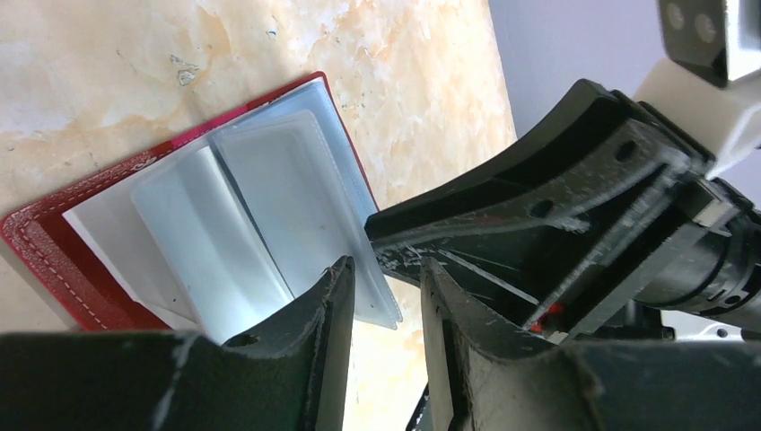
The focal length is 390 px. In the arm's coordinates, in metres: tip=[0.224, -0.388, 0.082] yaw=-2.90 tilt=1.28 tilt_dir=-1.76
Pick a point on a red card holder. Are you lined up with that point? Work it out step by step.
Red card holder: pixel (40, 237)
Where the gripper would land if lowered vertically: (301, 269)
Error right in the picture ≈ -0.089 m
Error up in the picture ≈ 0.006 m
Picture right, in the arm's axes = (cos(yaw), sin(yaw)) = (cos(-2.90), sin(-2.90)) = (-0.971, -0.239)
Picture up, in the arm's axes = (-sin(yaw), cos(yaw)) = (0.239, -0.971)
Move = error right · picture right + error up · picture up = -0.089 · (-0.971, -0.239) + 0.006 · (0.239, -0.971) = (0.088, 0.015) m
Target = tip + move = (0.224, -0.388) + (0.088, 0.015) = (0.312, -0.373) m
Distance to move = √(0.088² + 0.015²) = 0.089 m
Lined up (within 0.02 m)? 0.089 ≥ 0.02, so no
